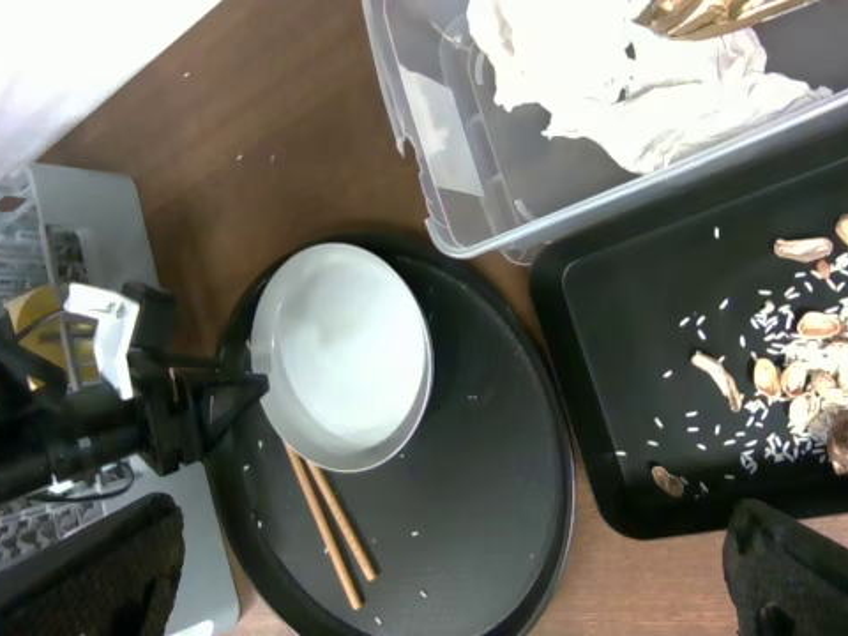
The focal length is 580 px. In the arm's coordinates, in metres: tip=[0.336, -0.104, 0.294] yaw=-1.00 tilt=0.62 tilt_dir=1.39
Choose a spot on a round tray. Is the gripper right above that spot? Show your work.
Round tray: pixel (461, 509)
Spot straight below the gripper: (674, 365)
Error right in the image ≈ -0.151 m
Error up in the image ≈ -0.119 m
Image right, in the arm's axes = (cos(yaw), sin(yaw)) = (cos(-1.00), sin(-1.00)) = (0.540, -0.841)
Image up, in the arm's axes = (-sin(yaw), cos(yaw)) = (0.841, 0.540)
Move = error right × image right + error up × image up = -0.151 × (0.540, -0.841) + (-0.119) × (0.841, 0.540) = (-0.182, 0.063) m
Target = tip + move = (0.336, -0.104) + (-0.182, 0.063) = (0.154, -0.041) m
Distance to move = √((-0.182)² + 0.063²) = 0.193 m
Lined up (within 0.02 m)? 0.193 ≥ 0.02, so no
